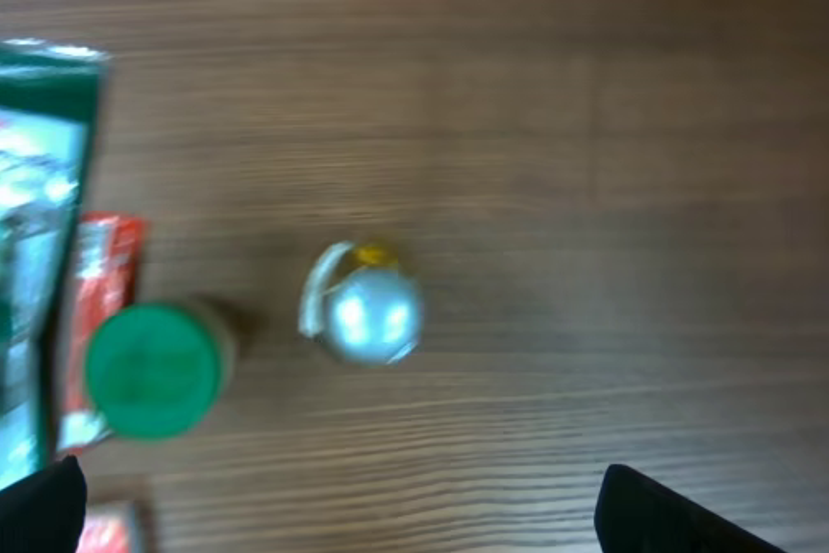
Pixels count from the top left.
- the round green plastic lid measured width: 6.3 centimeters
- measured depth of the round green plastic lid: 25.2 centimeters
